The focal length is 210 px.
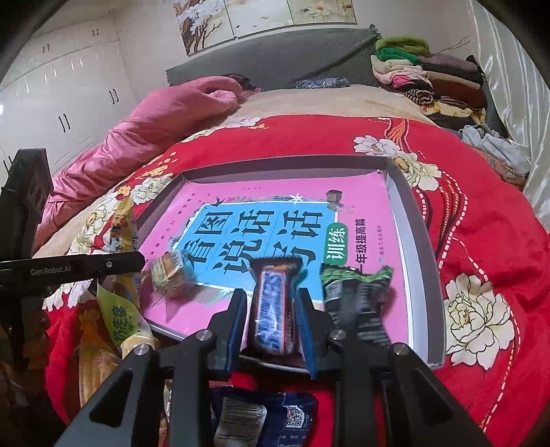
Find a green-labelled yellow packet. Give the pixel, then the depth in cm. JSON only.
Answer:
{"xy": [120, 320], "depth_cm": 11.5}

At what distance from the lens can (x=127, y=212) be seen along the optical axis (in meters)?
0.168

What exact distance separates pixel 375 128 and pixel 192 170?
15.18 inches

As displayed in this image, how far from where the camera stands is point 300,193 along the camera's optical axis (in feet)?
0.775

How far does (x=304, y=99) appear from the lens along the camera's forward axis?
829mm

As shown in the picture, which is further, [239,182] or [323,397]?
[239,182]

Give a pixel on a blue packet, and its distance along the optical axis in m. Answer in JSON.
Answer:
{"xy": [272, 416], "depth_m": 0.076}

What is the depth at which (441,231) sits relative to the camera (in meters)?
0.147

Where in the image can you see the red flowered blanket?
(481, 241)

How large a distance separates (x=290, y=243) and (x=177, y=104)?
741mm

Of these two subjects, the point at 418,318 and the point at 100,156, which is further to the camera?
the point at 100,156

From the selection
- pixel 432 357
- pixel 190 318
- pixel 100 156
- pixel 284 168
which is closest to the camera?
pixel 432 357

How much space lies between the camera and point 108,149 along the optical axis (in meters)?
0.526

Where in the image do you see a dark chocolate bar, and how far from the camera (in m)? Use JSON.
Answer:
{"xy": [273, 309], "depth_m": 0.124}

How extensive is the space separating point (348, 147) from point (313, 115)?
0.859 ft

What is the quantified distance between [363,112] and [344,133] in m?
0.276

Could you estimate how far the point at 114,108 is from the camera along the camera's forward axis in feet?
5.417

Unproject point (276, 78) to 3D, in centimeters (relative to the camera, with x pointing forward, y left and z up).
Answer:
(149.7, -3.4, 146.0)

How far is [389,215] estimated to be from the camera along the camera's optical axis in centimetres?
17.9

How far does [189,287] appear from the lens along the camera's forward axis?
0.175 m

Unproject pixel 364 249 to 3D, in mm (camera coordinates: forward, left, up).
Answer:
(164, -76, -8)
